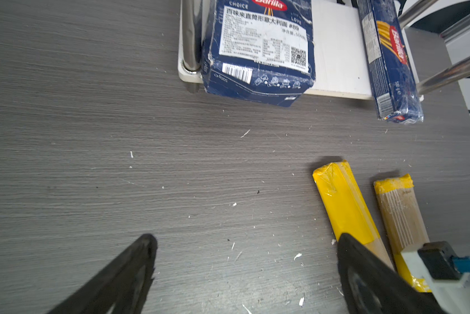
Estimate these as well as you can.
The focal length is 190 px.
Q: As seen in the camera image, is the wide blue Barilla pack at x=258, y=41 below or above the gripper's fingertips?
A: In the camera image, the wide blue Barilla pack at x=258, y=41 is above the gripper's fingertips.
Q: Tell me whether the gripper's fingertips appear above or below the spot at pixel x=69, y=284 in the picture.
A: In the picture, the gripper's fingertips are above the spot at pixel x=69, y=284.
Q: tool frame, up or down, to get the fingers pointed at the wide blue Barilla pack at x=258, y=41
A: Move the gripper up.
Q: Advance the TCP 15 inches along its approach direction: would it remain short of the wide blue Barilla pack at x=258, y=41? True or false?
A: False.
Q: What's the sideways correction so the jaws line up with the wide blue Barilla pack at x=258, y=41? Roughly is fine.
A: Best guess: 2 centimeters to the right.
